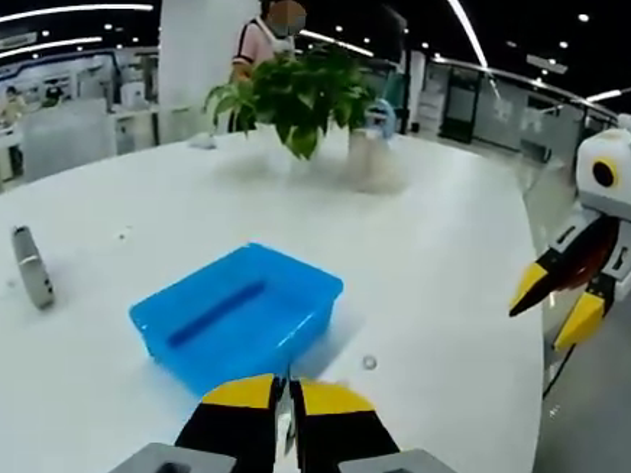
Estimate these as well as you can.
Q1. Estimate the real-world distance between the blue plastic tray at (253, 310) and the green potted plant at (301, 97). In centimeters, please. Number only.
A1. 43.3

